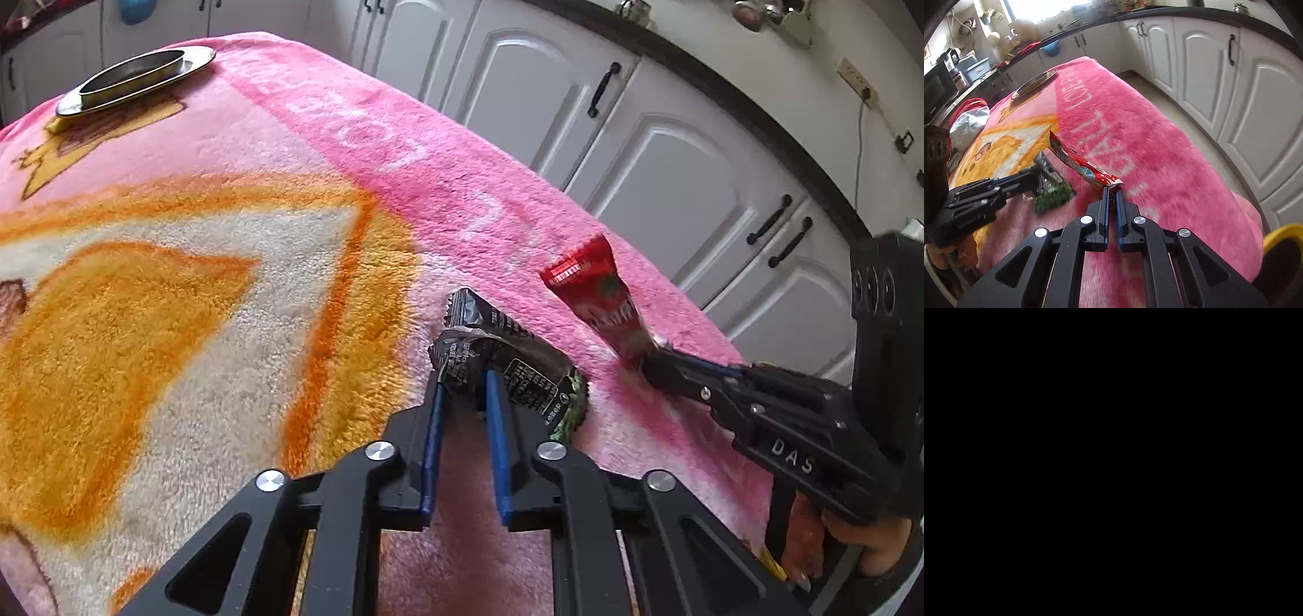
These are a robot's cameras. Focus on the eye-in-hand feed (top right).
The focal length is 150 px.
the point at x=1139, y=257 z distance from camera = 90 mm.
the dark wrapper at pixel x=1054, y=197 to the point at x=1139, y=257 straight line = 96 mm.
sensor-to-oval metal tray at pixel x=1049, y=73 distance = 424 mm.
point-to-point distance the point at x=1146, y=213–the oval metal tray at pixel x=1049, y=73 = 526 mm.
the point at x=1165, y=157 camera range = 136 mm.
